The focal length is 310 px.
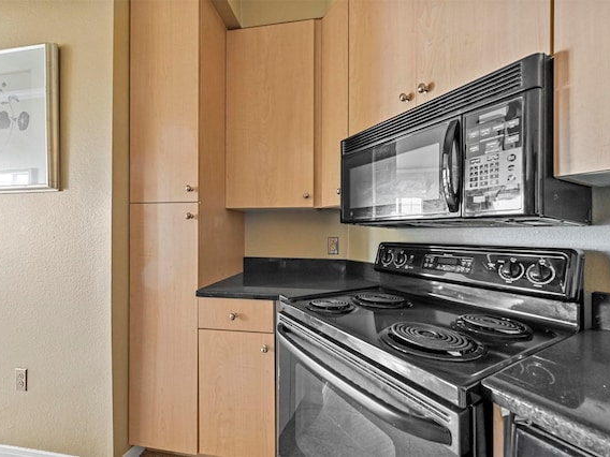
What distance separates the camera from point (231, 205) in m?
1.75

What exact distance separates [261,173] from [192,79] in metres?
0.56

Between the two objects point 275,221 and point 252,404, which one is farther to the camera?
point 275,221

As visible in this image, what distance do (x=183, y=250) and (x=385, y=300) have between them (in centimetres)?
94

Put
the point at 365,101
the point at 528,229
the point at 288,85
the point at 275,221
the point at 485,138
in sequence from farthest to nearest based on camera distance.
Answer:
the point at 275,221 → the point at 288,85 → the point at 365,101 → the point at 528,229 → the point at 485,138

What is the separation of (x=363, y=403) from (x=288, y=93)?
1.49 metres

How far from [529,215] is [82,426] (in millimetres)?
2016

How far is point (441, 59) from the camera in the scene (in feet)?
3.28

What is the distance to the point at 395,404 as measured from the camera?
699mm

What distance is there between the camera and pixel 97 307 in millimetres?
1447

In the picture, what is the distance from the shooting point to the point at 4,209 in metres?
1.54

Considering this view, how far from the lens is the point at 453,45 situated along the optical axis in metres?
0.97

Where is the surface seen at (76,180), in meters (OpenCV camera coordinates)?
(-1.11, -0.23, 1.48)

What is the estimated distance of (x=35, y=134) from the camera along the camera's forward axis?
148 cm

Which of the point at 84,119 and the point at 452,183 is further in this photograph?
the point at 84,119

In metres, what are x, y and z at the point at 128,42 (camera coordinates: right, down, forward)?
(-0.88, -0.92, 1.52)

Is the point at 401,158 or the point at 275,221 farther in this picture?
the point at 275,221

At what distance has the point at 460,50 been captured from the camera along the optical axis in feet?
3.13

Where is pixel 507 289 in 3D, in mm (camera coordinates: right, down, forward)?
(657, 197, 1044)

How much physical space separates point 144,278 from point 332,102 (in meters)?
1.26

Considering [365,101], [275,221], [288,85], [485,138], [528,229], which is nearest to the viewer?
[485,138]

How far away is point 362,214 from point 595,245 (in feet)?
2.32

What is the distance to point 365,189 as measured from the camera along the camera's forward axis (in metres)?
1.26
